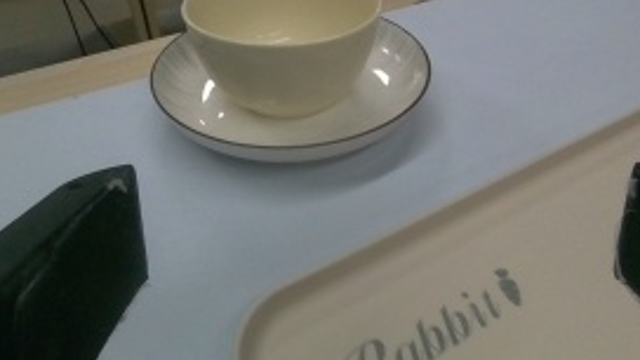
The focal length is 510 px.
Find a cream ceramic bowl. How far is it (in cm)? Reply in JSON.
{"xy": [281, 17], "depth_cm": 36.7}
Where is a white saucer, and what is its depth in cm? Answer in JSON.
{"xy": [377, 97], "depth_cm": 34.5}
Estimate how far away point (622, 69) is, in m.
0.389
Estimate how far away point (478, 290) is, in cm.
23.3
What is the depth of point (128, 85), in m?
0.371
